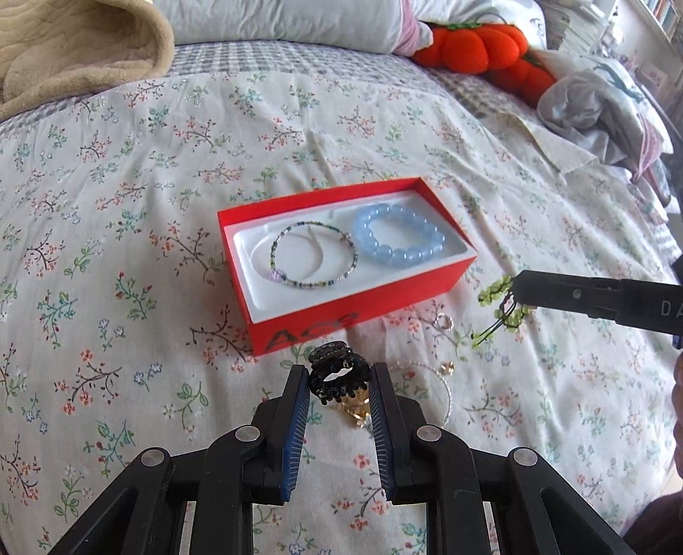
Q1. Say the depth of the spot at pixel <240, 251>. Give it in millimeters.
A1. The camera is 210mm from the spot at pixel <240, 251>.

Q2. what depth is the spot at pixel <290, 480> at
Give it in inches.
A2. Around 2.7in.

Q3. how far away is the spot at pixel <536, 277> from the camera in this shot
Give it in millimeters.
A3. About 156mm from the camera.

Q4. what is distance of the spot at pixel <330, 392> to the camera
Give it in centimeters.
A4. 11.5cm.

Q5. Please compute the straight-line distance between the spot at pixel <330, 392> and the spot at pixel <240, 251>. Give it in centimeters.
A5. About 13.3cm apart.

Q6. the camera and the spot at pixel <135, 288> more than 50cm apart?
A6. no

